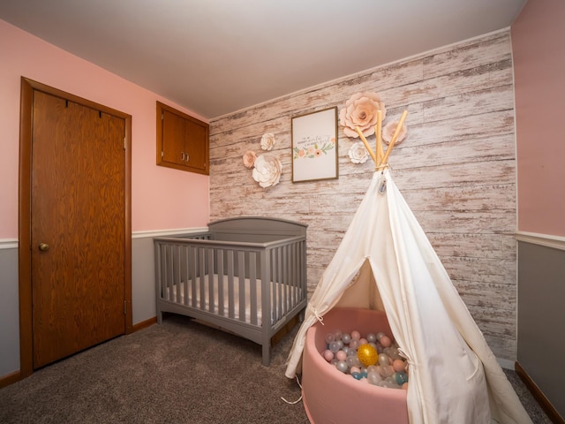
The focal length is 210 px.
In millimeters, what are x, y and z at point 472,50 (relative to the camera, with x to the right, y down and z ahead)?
(1454, -1232, 1625)

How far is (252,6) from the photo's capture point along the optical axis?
1.35 metres

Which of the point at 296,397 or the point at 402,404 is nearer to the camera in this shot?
the point at 402,404

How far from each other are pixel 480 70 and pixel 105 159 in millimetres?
3170

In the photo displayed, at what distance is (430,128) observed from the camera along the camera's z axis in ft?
5.72

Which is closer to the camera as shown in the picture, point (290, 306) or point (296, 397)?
point (296, 397)

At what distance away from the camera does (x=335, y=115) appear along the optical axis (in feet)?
6.91

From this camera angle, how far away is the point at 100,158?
6.19 ft

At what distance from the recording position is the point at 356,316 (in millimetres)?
1638

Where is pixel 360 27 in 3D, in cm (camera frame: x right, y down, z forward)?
(56, -132, 152)

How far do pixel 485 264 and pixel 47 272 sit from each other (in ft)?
10.9

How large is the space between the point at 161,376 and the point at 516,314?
257 cm

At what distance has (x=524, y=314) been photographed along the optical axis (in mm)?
1440

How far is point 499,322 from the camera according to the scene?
1.58m

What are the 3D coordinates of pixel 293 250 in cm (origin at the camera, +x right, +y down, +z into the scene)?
(11, 37, 205)

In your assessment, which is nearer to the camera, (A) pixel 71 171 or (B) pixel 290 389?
(B) pixel 290 389

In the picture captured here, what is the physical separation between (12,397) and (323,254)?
93.2 inches

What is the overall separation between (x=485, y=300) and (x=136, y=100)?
3.58 metres

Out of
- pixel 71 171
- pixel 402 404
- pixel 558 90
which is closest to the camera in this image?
pixel 402 404

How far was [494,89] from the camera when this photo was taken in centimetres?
157

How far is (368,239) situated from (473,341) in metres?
0.71

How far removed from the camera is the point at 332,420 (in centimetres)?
102

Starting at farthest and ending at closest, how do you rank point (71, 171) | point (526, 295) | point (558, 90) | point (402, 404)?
point (71, 171), point (526, 295), point (558, 90), point (402, 404)
